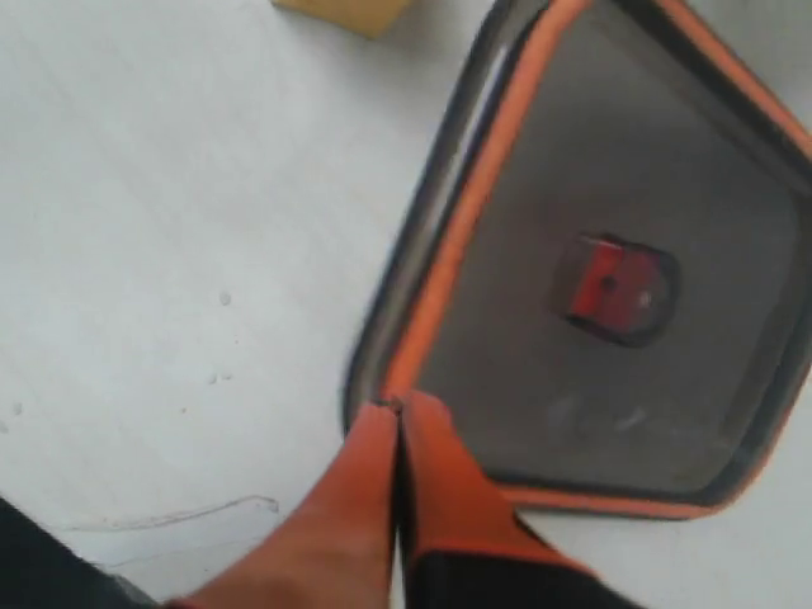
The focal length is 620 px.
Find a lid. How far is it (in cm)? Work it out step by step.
Location: (506, 254)
Endpoints: (525, 506), (710, 28)
Span in the image = sqrt((710 - 525)^2 + (506 - 28)^2) = 513 px
Physical span: about 19.1 cm
Depth = focal length * physical span / span in the image = 620 * 19.1 / 513 = 23.1 cm
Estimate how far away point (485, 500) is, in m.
0.081
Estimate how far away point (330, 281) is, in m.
0.208
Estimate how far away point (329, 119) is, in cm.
19.0
